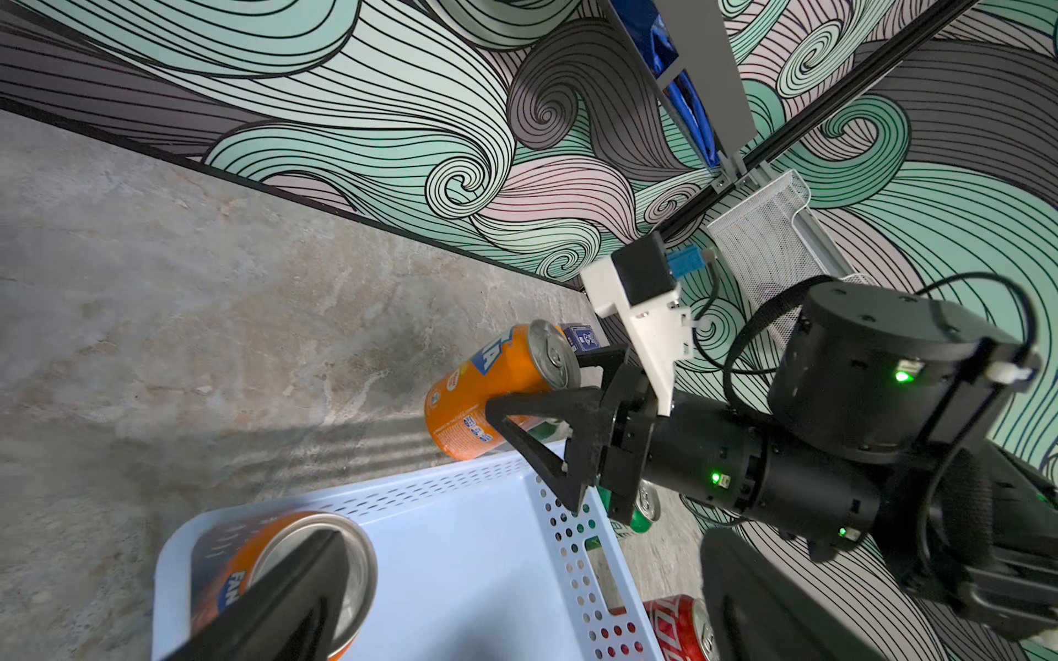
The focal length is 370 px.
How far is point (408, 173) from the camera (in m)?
0.485
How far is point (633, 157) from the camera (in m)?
0.627
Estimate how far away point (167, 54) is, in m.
0.305
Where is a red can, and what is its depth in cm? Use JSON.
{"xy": [678, 613], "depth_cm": 35.7}
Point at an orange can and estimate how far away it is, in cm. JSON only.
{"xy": [527, 361], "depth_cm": 23.9}
